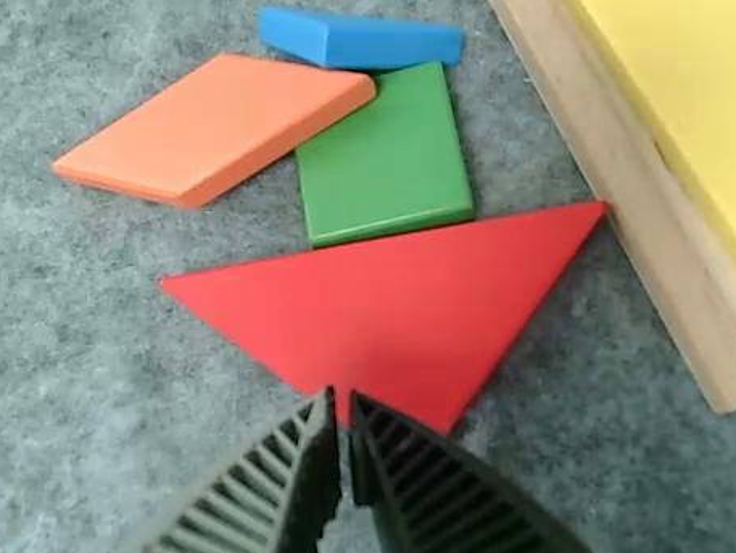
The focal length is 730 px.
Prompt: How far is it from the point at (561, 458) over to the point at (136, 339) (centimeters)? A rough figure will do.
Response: 10 centimetres.

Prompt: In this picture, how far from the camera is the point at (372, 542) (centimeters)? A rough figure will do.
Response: 15 centimetres.

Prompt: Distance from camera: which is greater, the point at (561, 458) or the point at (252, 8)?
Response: The point at (252, 8).

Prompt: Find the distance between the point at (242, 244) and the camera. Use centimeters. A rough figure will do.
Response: 17 centimetres.

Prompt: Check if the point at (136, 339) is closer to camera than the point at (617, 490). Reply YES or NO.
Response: NO.

